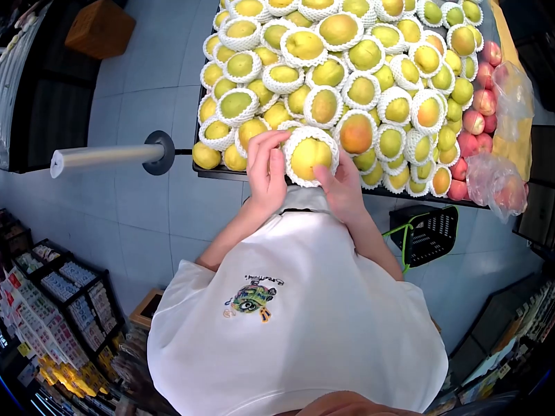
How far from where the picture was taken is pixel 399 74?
325 millimetres

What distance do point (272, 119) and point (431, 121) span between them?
1.230 feet

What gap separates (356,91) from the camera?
36.6cm

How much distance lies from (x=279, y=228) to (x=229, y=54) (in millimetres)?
409

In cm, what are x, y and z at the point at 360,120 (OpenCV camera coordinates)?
(16.8, -17.3, 37.9)

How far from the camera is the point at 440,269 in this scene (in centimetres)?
161.4

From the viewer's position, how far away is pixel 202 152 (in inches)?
18.81

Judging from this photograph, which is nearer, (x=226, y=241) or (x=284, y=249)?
(x=284, y=249)

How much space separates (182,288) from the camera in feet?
0.936

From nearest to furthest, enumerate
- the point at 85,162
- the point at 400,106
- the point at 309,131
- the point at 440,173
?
the point at 309,131, the point at 400,106, the point at 440,173, the point at 85,162

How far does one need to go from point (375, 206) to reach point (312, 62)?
46.91 inches

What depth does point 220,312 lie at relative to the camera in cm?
23.6

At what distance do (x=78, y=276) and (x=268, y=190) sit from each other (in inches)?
95.33

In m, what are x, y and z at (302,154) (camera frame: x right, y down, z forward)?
(0.037, -0.080, 0.313)

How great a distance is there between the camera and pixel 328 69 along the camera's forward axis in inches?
13.78

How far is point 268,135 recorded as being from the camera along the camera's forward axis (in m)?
0.310

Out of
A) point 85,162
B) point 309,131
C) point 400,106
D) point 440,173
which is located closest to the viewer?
point 309,131

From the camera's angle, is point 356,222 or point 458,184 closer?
point 356,222

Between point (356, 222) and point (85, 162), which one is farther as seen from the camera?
point (85, 162)

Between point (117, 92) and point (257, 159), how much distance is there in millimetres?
1907

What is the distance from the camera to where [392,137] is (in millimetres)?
399

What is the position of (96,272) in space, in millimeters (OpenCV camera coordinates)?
(-1891, 721, 1569)

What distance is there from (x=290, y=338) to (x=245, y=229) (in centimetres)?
21.5
